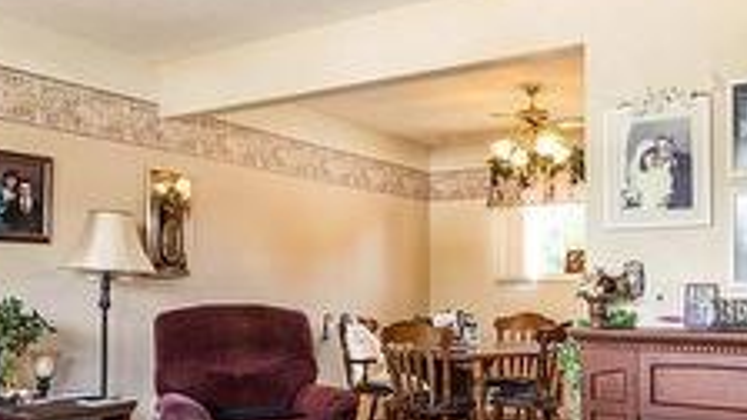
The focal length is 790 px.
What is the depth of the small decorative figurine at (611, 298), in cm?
314.0
